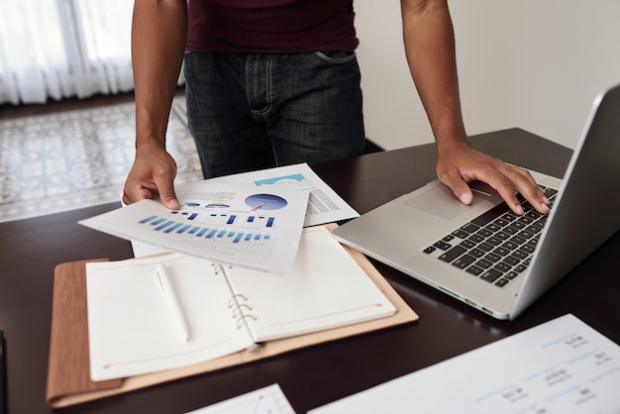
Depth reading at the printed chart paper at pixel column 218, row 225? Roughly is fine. 925 mm
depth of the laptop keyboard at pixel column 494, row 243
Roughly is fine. 927 mm
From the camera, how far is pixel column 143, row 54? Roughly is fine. 1189 mm
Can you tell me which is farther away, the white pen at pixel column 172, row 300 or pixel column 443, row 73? Pixel column 443, row 73
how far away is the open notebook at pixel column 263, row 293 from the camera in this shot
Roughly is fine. 855 mm
